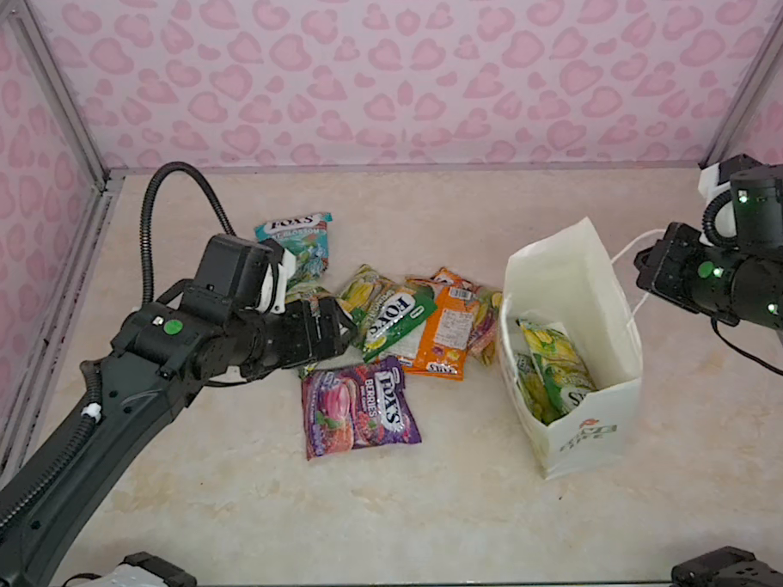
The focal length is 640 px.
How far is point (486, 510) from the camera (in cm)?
83.9
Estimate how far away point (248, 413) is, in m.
0.923
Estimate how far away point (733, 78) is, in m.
1.126
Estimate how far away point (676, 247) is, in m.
0.570
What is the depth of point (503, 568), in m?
0.801
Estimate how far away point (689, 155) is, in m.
1.270
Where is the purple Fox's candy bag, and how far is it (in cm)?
(345, 406), 88.8 cm
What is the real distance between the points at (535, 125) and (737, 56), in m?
0.350
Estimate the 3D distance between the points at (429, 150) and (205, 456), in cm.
67.1
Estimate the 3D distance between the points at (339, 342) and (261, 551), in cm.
32.9
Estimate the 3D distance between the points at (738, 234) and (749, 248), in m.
0.015
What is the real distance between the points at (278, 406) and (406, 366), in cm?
19.6
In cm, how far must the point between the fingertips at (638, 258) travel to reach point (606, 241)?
6.5
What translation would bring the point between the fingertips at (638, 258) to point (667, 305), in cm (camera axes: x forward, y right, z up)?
-7.5, -0.4, -4.0
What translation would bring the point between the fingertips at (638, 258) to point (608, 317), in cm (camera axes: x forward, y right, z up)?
6.5, -0.8, -7.2
